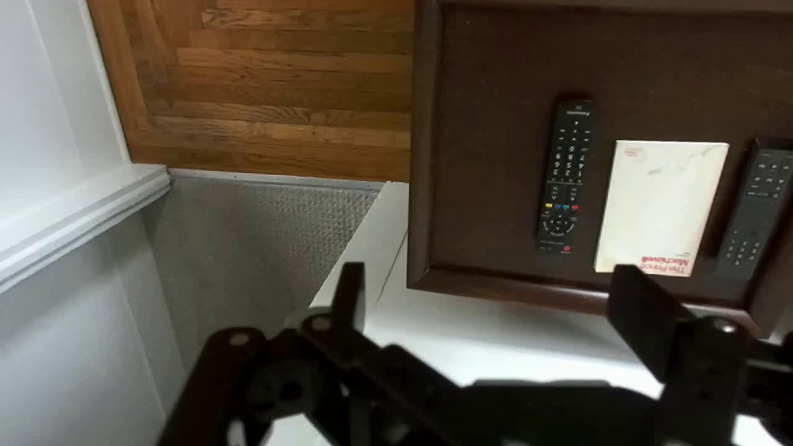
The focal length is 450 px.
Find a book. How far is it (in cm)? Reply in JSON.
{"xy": [663, 204], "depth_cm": 58.0}
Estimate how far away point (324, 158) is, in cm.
145.5
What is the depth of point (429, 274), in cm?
70.2
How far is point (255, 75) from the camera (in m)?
1.384
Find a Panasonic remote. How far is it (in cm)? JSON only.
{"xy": [564, 176], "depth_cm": 57.4}
